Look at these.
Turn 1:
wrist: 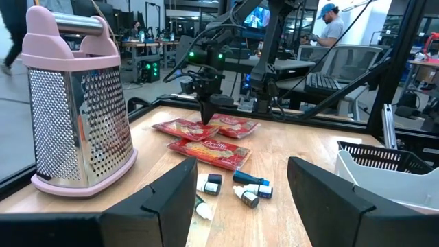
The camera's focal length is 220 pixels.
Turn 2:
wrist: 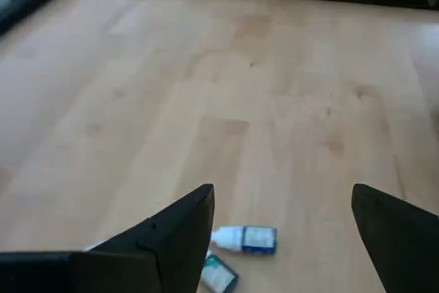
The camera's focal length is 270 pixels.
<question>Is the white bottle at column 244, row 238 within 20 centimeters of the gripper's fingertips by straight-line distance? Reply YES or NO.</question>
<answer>YES.</answer>
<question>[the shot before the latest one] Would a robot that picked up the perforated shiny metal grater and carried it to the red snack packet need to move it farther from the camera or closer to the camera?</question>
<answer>farther</answer>
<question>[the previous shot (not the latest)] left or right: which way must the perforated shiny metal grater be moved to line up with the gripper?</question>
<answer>right</answer>
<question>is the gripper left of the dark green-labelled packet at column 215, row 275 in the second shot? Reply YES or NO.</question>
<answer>NO.</answer>
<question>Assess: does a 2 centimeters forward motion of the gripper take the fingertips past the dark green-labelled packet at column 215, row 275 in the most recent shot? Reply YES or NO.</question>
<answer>NO.</answer>
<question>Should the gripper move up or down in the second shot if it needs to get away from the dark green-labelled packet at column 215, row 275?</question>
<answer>up</answer>
